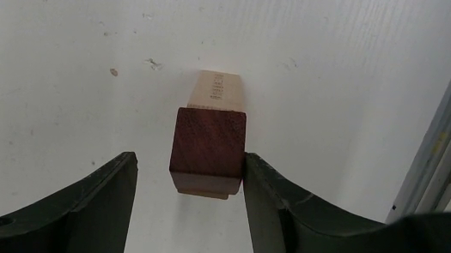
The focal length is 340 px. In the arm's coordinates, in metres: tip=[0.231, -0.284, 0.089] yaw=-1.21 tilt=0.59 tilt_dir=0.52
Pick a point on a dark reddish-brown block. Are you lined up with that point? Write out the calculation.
Dark reddish-brown block: at (208, 153)
Where the gripper would land: (186, 159)
Offset right in the picture ≈ 0.010 m
Offset up in the picture ≈ 0.008 m
Picture right, in the arm's axes = (cos(yaw), sin(yaw)) = (cos(-1.21), sin(-1.21)) = (0.353, -0.936)
Picture up, in the arm's axes = (-sin(yaw), cos(yaw)) = (0.936, 0.353)
Move = offset right × picture right + offset up × picture up = 0.010 × (0.353, -0.936) + 0.008 × (0.936, 0.353) = (0.011, -0.007) m
Target = tip + move = (0.231, -0.284) + (0.011, -0.007) = (0.242, -0.291) m
Distance to move = √(0.011² + (-0.007)²) = 0.013 m
Lined up (within 0.02 m)? 0.013 < 0.02, so yes
